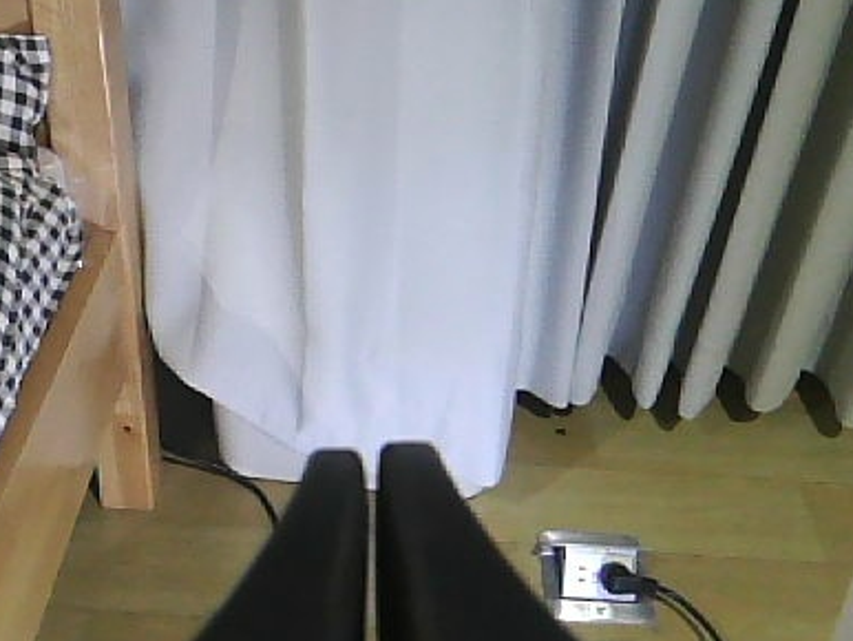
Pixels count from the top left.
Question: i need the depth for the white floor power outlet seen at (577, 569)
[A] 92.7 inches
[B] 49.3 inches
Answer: B

